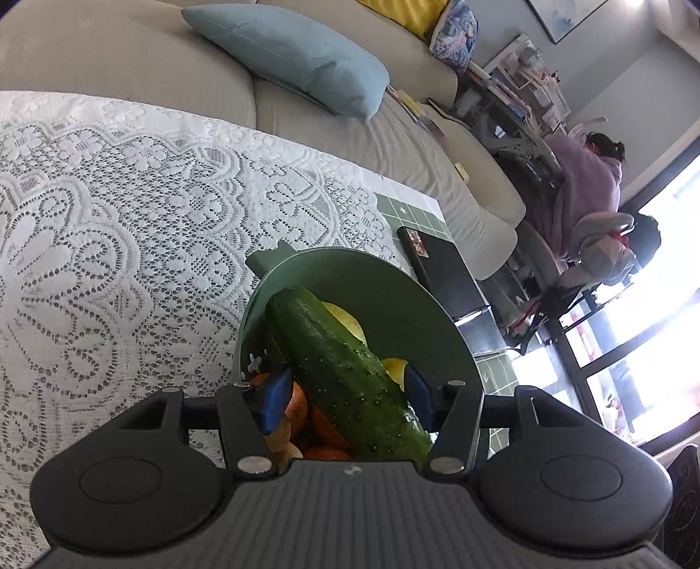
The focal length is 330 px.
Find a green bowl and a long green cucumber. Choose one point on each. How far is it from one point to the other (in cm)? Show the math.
Green bowl: at (372, 280), depth ≈ 25.0 cm
Long green cucumber: at (346, 372), depth ≈ 13.8 cm
Offset in the image plane ≈ 4.7 cm
Depth offset = 25.0 − 13.8 = 11.2 cm
Straight-line distance = √(offset in the image plane² + depth offset²) = √(4.7² + 11.2²) = 12.1 cm
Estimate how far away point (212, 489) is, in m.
0.051
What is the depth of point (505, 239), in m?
1.045
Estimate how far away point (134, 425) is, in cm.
7.0
